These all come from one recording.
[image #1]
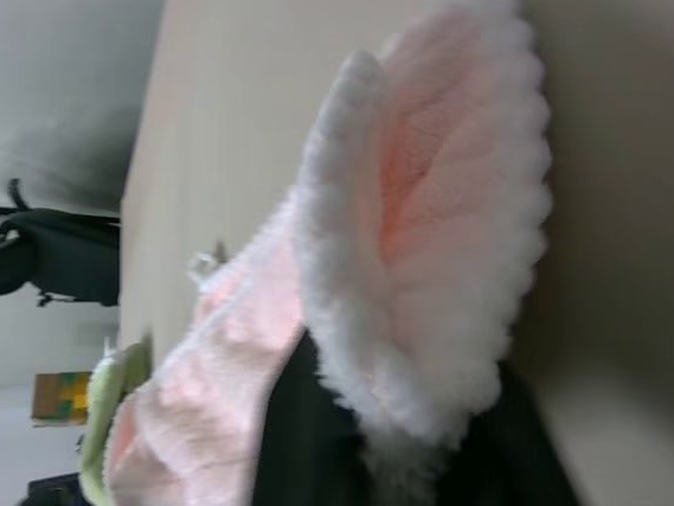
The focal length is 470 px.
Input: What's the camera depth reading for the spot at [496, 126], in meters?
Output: roughly 0.084 meters
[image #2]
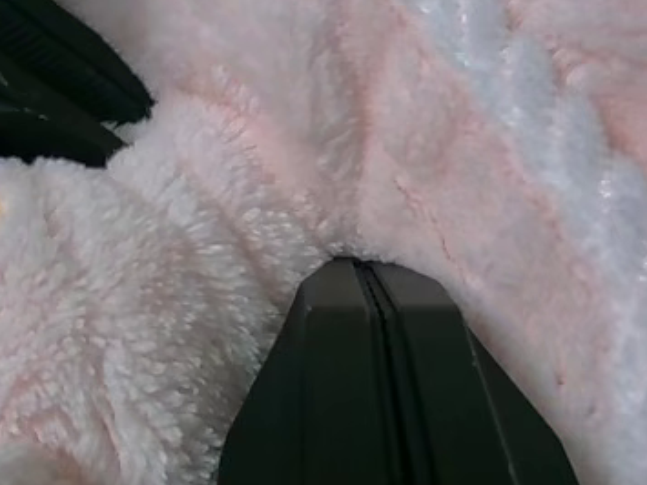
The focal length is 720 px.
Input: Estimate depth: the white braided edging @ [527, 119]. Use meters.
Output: roughly 0.085 meters
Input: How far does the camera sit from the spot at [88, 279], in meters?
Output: roughly 0.078 meters
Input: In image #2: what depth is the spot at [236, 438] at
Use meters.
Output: roughly 0.064 meters
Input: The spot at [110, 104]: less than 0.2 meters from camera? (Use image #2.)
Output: yep
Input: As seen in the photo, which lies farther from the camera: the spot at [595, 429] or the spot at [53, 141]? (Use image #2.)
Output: the spot at [53, 141]
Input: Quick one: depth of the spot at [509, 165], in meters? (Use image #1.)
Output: roughly 0.080 meters
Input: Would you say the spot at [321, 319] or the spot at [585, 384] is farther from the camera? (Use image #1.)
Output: the spot at [585, 384]
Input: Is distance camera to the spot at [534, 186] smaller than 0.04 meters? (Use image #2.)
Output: nope
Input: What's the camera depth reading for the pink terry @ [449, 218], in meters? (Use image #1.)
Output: roughly 0.081 meters
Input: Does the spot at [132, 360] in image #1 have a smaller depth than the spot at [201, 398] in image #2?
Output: nope
